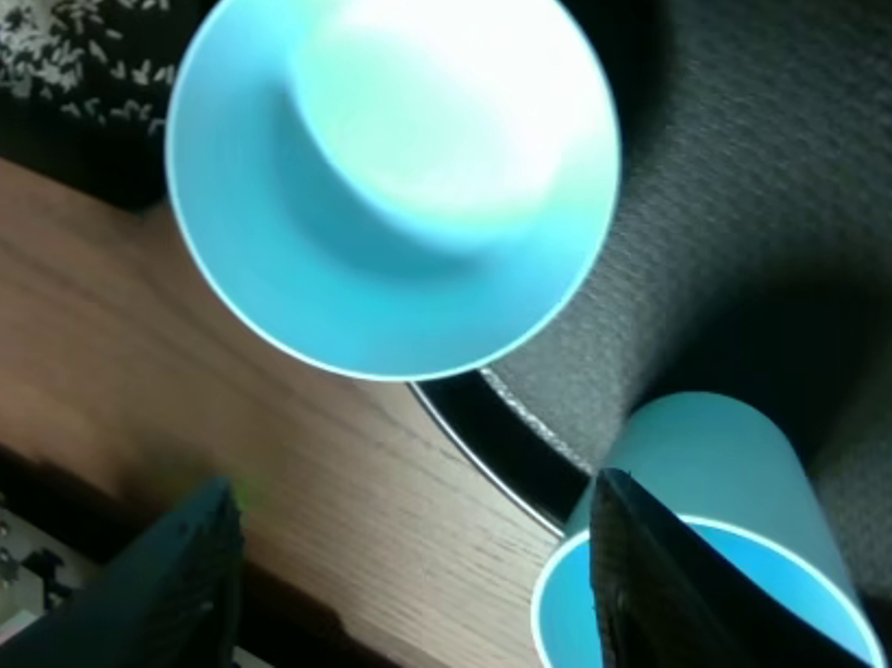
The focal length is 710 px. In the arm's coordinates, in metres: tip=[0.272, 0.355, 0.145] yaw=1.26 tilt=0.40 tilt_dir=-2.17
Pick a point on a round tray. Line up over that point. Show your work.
Round tray: at (814, 144)
Going straight down, the gripper lands at: (569, 289)
Error right in the picture ≈ 0.058 m
Error up in the picture ≈ 0.036 m
Picture right, in the arm's axes = (cos(yaw), sin(yaw)) = (cos(1.26), sin(1.26)) = (0.306, 0.952)
Picture up, in the arm's axes = (-sin(yaw), cos(yaw)) = (-0.952, 0.306)
Move = error right × picture right + error up × picture up = 0.058 × (0.306, 0.952) + 0.036 × (-0.952, 0.306) = (-0.017, 0.066) m
Target = tip + move = (0.272, 0.355) + (-0.017, 0.066) = (0.255, 0.421) m
Distance to move = √((-0.017)² + 0.066²) = 0.068 m
Lined up before the move (within 0.02 m)? 0.068 ≥ 0.02, so no
